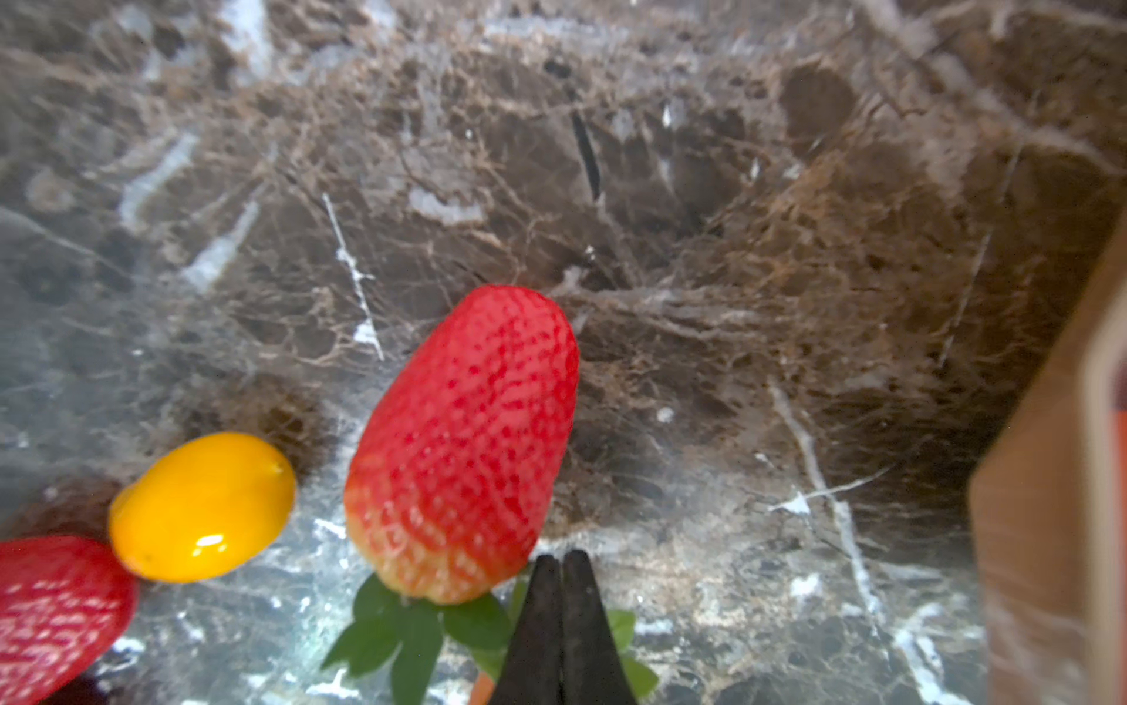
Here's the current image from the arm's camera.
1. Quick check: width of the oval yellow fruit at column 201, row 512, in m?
0.026 metres
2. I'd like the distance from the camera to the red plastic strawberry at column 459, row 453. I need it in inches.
2.7 inches
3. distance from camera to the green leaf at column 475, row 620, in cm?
7.7 centimetres
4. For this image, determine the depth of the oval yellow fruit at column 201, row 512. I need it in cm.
7.8 centimetres
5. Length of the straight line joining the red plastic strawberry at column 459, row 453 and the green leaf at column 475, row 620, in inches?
1.3 inches
